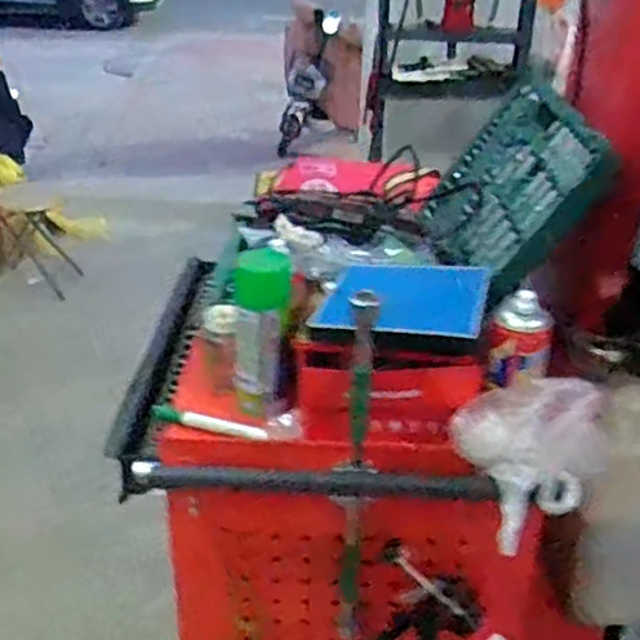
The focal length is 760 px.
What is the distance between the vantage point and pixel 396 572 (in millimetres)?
929

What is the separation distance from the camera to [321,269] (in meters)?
1.10

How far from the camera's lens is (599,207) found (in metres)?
0.96

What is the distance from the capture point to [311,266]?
110.6 centimetres

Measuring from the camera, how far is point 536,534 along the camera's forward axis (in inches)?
38.49

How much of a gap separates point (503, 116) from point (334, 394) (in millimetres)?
673

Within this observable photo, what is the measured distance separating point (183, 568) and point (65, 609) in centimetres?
115.6

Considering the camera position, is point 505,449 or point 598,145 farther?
point 598,145

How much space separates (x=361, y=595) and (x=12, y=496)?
145.7cm

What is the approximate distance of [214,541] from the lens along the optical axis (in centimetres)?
94.7

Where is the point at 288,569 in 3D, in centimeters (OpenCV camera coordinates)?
(-4.0, 31.4, 96.2)

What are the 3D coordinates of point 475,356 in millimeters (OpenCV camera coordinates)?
(174, 41, 848)

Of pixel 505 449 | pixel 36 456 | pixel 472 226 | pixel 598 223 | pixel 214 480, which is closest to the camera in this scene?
pixel 505 449

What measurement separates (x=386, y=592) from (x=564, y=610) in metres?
0.28

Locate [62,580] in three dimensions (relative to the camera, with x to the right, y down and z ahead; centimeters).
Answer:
(-67.9, 68.6, 202.9)

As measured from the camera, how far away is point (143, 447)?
0.98m

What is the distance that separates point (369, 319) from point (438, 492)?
259mm

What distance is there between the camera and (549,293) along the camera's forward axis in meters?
1.07

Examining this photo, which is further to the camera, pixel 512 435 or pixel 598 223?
pixel 598 223

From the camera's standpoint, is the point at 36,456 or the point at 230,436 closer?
the point at 230,436

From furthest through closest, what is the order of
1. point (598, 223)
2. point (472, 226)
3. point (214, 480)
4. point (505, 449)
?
point (472, 226), point (598, 223), point (214, 480), point (505, 449)

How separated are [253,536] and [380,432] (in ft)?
0.71

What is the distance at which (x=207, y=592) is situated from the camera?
3.252 ft
